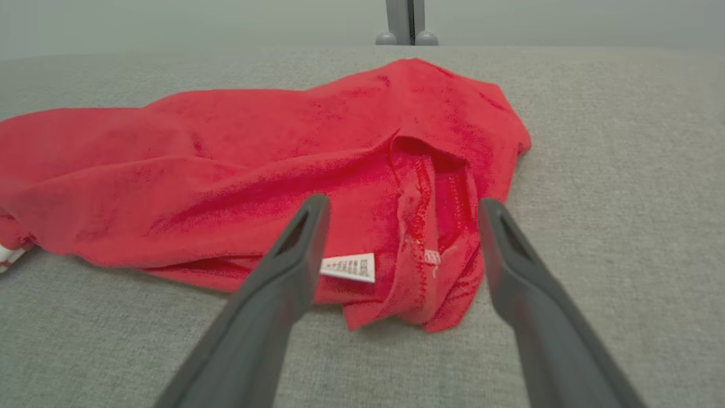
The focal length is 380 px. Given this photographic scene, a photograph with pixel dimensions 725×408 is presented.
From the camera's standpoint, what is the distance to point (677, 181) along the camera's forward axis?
20.2 centimetres

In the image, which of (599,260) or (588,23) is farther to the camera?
(588,23)

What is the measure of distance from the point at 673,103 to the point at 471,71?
159 mm

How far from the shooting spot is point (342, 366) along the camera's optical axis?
0.171 meters

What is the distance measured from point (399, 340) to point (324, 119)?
135 mm

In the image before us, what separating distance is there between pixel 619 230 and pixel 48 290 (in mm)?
314

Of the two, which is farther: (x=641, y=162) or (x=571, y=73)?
(x=571, y=73)

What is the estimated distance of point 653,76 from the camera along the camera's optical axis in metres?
0.279

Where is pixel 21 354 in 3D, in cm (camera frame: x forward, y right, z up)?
(20.3, -17.1, -7.5)

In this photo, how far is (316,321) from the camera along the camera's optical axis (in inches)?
7.28

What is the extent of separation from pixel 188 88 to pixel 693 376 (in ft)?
1.323

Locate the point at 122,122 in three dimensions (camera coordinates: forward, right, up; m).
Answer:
(0.240, -0.144, 0.050)

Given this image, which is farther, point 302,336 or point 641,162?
point 641,162

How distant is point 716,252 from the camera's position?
0.171 m

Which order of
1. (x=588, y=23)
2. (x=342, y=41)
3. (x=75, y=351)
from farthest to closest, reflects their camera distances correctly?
(x=342, y=41) > (x=588, y=23) > (x=75, y=351)

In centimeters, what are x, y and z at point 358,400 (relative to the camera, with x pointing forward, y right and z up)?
(16.2, -0.2, -8.2)

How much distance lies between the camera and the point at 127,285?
0.711ft

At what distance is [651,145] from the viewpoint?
224mm

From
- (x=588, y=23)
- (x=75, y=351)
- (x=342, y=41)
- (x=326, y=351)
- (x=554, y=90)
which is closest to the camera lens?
(x=326, y=351)

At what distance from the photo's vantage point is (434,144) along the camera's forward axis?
0.644 feet

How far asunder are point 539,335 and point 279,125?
0.198m

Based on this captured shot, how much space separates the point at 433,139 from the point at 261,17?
1.997ft

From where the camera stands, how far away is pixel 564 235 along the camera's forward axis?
7.50 inches
